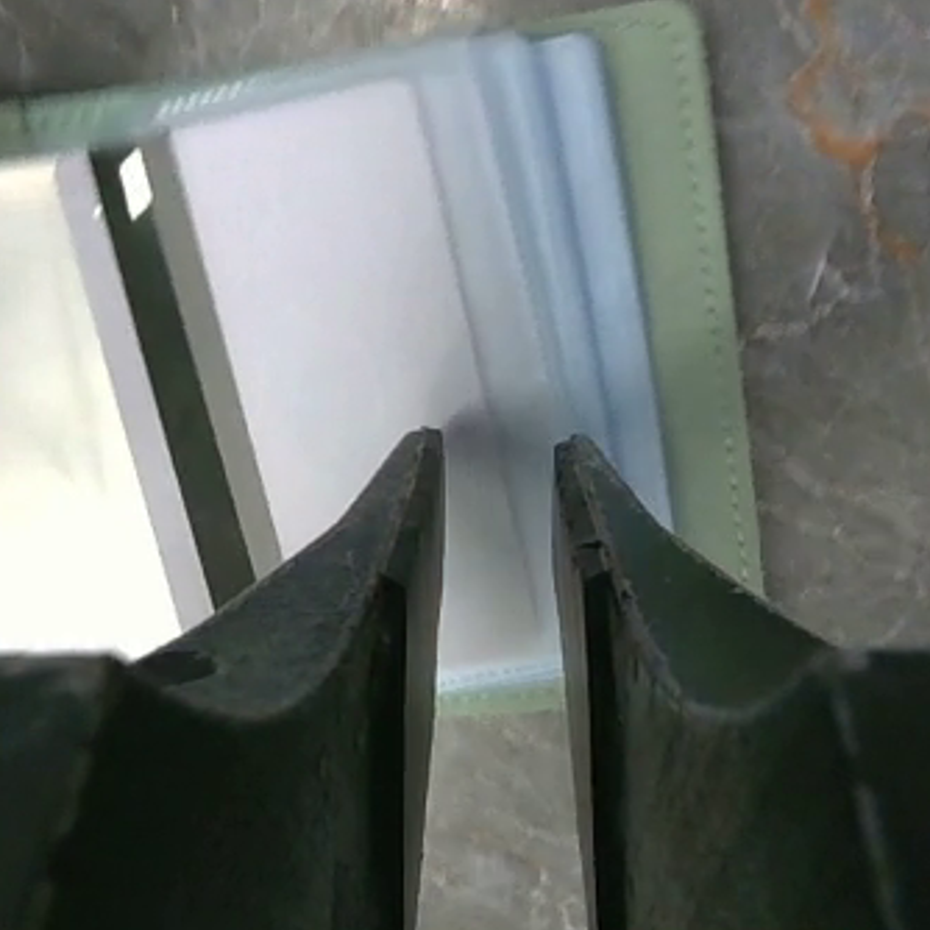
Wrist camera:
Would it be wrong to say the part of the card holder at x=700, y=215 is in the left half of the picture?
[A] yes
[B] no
[A] yes
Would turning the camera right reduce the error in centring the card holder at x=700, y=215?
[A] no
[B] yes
[B] yes
